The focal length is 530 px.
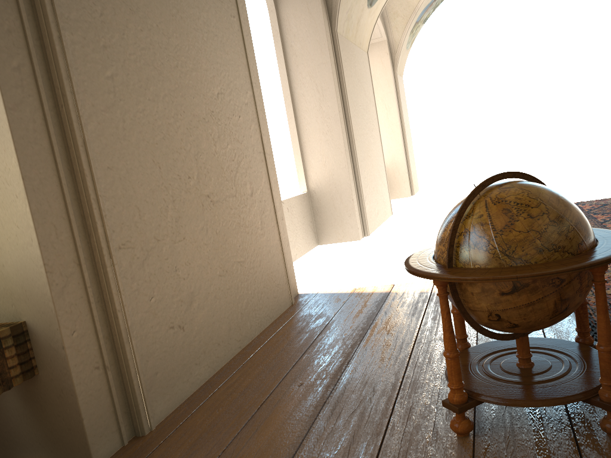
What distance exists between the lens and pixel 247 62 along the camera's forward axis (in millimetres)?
6248

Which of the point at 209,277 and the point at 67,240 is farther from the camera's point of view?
the point at 209,277

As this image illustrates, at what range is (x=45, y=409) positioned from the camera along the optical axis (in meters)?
3.45

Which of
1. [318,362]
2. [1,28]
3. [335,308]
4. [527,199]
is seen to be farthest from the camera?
[335,308]

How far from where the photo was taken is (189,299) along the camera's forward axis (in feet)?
14.8

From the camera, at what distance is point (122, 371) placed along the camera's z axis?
3.71 metres

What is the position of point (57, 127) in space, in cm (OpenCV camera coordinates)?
(-162, -73, 346)

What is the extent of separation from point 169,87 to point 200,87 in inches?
22.6

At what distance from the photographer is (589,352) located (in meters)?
3.30

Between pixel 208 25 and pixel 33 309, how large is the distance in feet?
11.3

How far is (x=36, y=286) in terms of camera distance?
328cm

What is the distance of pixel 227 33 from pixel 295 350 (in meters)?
3.51

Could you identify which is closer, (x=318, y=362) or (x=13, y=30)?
(x=13, y=30)

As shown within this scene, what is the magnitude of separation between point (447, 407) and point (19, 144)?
296 cm

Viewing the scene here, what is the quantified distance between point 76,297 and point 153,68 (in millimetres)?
2065

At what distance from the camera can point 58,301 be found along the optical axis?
3297mm

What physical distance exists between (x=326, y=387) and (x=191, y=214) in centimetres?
190

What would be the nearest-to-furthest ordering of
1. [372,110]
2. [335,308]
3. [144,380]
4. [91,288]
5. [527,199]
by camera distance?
[527,199] → [91,288] → [144,380] → [335,308] → [372,110]

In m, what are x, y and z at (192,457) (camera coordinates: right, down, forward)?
(-0.72, 1.38, 3.35)

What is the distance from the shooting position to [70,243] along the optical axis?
136 inches

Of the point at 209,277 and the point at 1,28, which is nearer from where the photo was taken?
the point at 1,28

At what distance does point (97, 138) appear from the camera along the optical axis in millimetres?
3672

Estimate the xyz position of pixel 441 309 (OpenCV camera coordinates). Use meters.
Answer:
(0.76, 0.39, 2.97)
